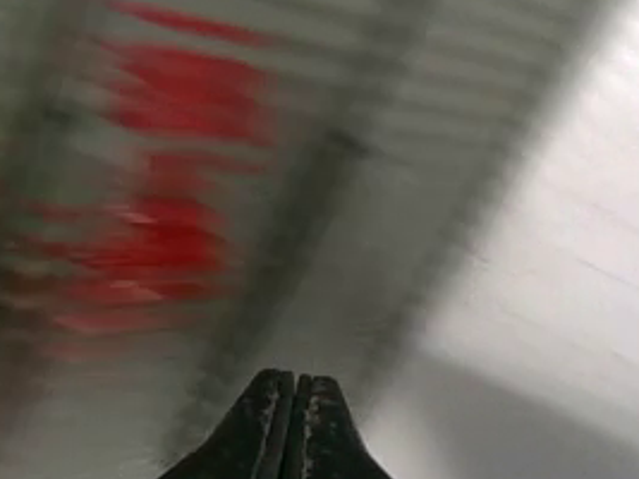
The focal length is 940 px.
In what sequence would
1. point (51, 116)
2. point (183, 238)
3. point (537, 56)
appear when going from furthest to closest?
point (537, 56), point (183, 238), point (51, 116)

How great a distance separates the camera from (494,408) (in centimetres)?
18.6

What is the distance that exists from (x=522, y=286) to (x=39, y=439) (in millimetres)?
93

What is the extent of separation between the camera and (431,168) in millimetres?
167

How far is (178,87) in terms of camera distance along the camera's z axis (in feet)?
0.411

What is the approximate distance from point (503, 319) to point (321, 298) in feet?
0.130

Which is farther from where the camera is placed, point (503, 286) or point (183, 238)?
point (503, 286)

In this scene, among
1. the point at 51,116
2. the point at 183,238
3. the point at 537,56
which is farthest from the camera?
the point at 537,56

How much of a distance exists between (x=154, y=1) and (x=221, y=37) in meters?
0.011

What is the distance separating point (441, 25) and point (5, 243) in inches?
2.88

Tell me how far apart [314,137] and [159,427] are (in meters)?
0.057

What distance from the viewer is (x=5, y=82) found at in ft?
0.363

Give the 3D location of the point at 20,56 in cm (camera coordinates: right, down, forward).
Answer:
(-3.5, -2.1, 11.0)

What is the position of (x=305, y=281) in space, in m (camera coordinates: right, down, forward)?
(-0.002, 0.007, 0.163)

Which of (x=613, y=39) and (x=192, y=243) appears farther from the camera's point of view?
(x=613, y=39)

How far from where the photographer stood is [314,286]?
0.165 m

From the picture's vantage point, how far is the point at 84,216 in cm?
12.7

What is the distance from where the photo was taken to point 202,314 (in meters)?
0.151

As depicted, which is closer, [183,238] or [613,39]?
[183,238]

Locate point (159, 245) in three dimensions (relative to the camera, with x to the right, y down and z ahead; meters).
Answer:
(-0.023, 0.001, 0.138)

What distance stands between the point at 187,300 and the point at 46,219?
0.031 m

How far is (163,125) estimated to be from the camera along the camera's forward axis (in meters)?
0.127

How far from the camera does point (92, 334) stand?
0.139 meters
